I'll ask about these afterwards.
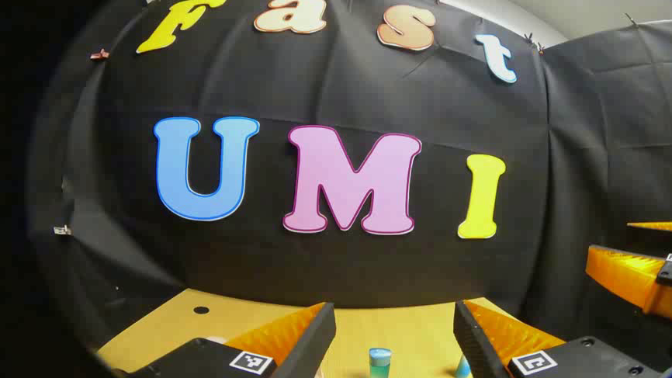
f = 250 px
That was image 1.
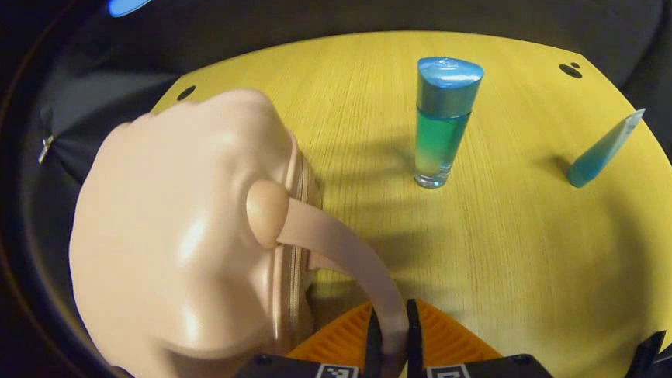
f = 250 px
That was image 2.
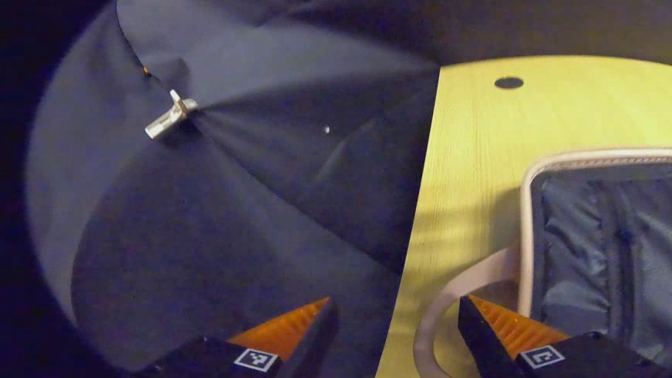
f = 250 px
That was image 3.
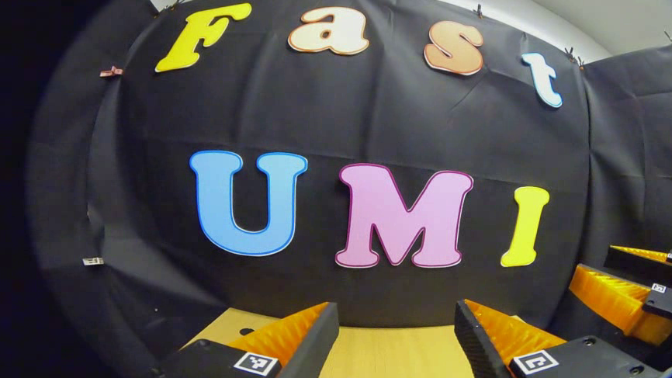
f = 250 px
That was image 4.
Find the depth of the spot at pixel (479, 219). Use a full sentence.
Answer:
From the look of it, the spot at pixel (479, 219) is 61.4 cm from the camera.
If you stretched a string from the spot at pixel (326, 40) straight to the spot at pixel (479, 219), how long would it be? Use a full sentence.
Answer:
The spot at pixel (326, 40) and the spot at pixel (479, 219) are 75.7 cm apart.
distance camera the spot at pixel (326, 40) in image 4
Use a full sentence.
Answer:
Relative to the camera, the spot at pixel (326, 40) in image 4 sits at a depth of 63.4 cm.
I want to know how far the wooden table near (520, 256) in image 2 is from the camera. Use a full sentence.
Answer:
The wooden table near (520, 256) in image 2 lies at roughly 16.7 cm from the camera.
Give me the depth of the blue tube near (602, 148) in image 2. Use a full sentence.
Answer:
Relative to the camera, the blue tube near (602, 148) in image 2 sits at a depth of 12.2 cm.
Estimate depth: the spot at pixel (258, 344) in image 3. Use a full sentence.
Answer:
From where the picture was taken, the spot at pixel (258, 344) in image 3 is about 8.6 cm away.
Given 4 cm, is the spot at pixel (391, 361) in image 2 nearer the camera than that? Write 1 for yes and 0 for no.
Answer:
0
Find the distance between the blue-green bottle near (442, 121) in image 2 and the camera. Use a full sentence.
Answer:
The distance between the lens and the blue-green bottle near (442, 121) in image 2 is 13.8 cm.
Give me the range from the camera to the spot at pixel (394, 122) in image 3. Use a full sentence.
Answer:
The range from the camera to the spot at pixel (394, 122) in image 3 is 47.6 cm.
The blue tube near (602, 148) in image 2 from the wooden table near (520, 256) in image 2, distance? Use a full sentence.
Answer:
The real-world distance between the blue tube near (602, 148) in image 2 and the wooden table near (520, 256) in image 2 is approximately 14.1 cm.
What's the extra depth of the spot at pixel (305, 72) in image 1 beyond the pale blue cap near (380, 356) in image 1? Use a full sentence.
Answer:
The depth of the spot at pixel (305, 72) in image 1 minus the depth of the pale blue cap near (380, 356) in image 1 comes out to 30.9 cm.
